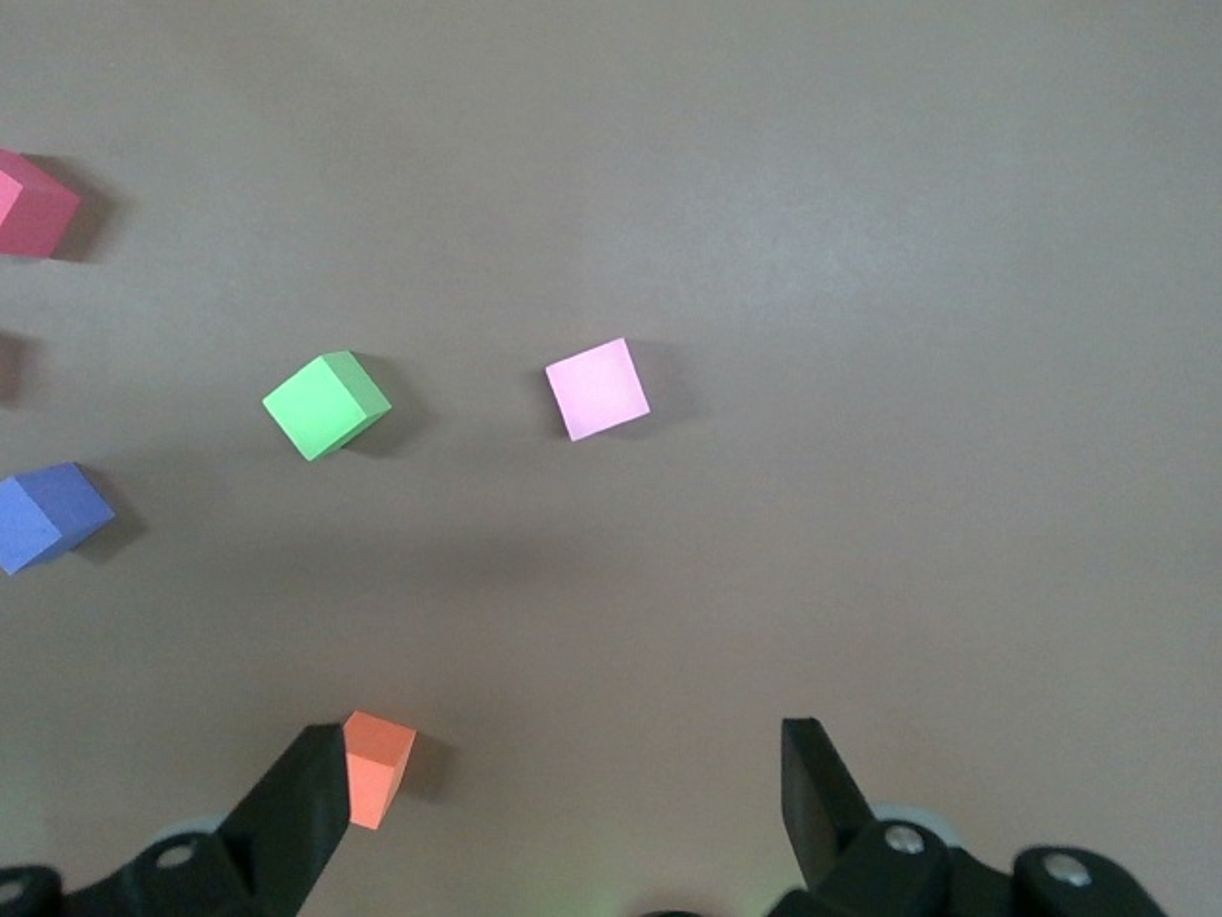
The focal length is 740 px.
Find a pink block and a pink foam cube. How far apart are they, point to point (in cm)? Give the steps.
Pink block: at (35, 205), depth ≈ 55.2 cm
Pink foam cube: at (596, 383), depth ≈ 55.1 cm
Gap across the image ≈ 44.4 cm
Depth gap = 55.2 - 55.1 = 0.1 cm
Distance = sqrt(gap across the image^2 + depth gap^2) = sqrt(44.4^2 + 0.1^2) = 44.4 cm
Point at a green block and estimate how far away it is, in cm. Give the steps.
Pixel: (329, 402)
Edges: (286, 435), (365, 374)
Apparent size = sqrt((365 - 286)^2 + (435 - 374)^2) = 100 px
Actual size ≈ 7.7 cm
Depth = focal length * actual size / apparent size = 740 * 7.7 / 100 = 57.0 cm
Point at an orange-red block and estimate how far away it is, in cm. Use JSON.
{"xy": [375, 744], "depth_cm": 63.8}
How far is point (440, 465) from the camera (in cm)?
62.6
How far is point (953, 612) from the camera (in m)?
0.630
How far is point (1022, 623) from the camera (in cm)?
62.9
